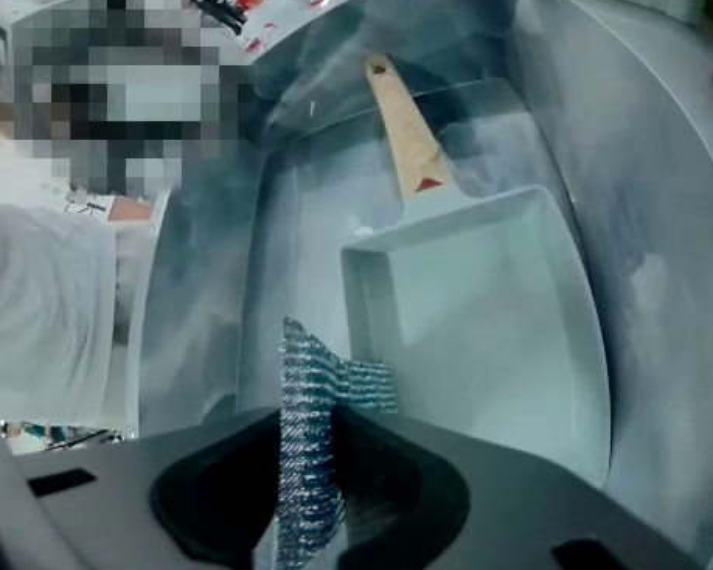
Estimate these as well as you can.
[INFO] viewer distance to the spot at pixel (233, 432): 6.1 cm
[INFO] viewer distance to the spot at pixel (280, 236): 27.1 cm
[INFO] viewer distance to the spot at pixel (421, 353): 17.9 cm
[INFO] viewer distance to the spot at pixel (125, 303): 26.0 cm
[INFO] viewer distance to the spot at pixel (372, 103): 25.2 cm
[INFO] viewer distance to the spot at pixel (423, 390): 17.2 cm
